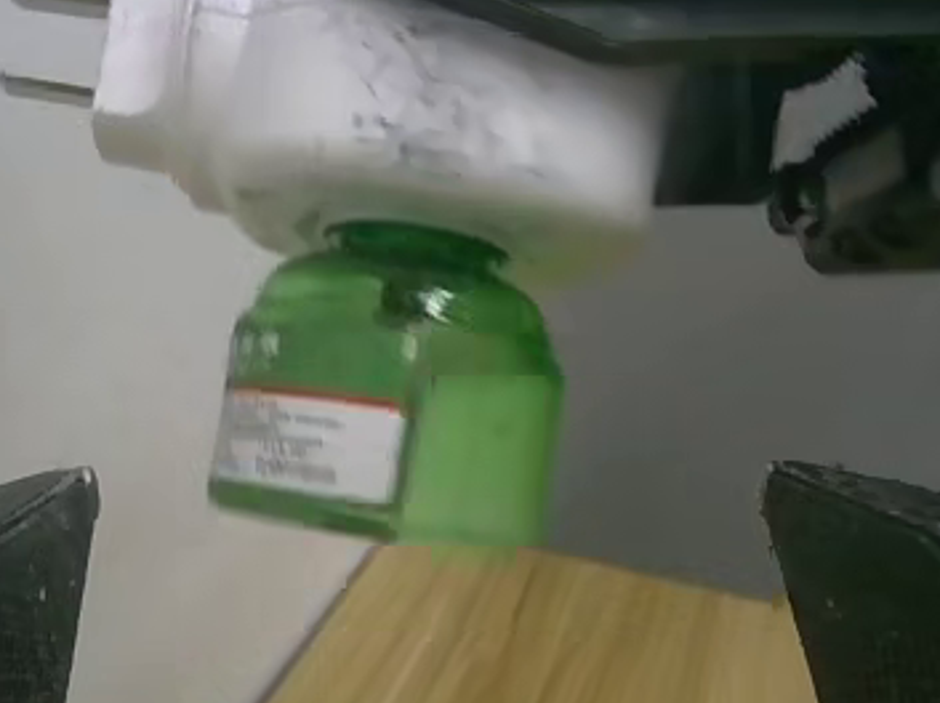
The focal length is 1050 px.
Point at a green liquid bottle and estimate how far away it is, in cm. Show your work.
Location: (395, 384)
Edges: (230, 356), (561, 407)
Apparent span = sqrt((561 - 230)^2 + (407 - 356)^2) = 335 px
Actual span ≈ 3.8 cm
Depth = focal length * actual span / apparent span = 1050 * 3.8 / 335 = 11.9 cm
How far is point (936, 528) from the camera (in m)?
0.078
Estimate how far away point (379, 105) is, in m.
0.103
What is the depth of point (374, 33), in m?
0.103
